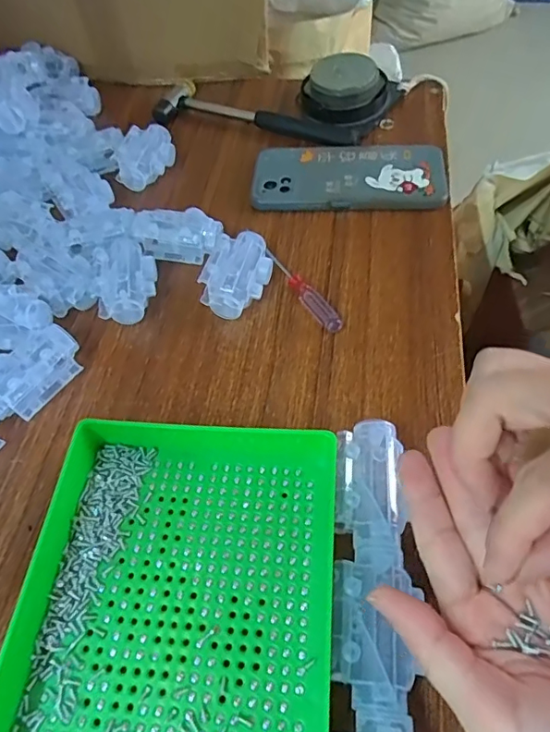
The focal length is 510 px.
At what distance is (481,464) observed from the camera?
199 millimetres

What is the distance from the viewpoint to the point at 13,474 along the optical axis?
1.047 feet

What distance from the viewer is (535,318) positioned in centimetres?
101.1

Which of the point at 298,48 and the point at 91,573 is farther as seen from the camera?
the point at 298,48

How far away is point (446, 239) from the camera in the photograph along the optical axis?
0.410 m

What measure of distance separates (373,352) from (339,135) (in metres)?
0.240

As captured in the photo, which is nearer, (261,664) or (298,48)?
(261,664)

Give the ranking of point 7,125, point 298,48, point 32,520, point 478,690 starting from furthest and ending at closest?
point 298,48 → point 7,125 → point 32,520 → point 478,690

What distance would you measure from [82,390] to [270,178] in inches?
9.43

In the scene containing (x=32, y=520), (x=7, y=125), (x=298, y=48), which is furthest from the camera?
(x=298, y=48)

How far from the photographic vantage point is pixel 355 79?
48.1 centimetres

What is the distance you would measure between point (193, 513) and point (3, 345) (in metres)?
0.192

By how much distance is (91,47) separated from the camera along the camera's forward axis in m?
0.533

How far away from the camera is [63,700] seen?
9.41 inches

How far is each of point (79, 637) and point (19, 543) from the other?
0.072 meters

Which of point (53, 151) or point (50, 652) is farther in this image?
point (53, 151)

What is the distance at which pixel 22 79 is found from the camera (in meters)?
0.495

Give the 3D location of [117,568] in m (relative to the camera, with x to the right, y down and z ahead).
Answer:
(-0.083, 0.108, 0.271)

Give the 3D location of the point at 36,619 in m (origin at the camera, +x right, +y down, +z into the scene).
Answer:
(-0.119, 0.127, 0.255)

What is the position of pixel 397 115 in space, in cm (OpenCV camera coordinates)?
(12.1, -24.6, 50.3)

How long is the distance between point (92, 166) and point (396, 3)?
66.04 inches

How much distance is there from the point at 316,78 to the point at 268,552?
0.429 m

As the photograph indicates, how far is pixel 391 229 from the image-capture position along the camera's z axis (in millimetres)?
419
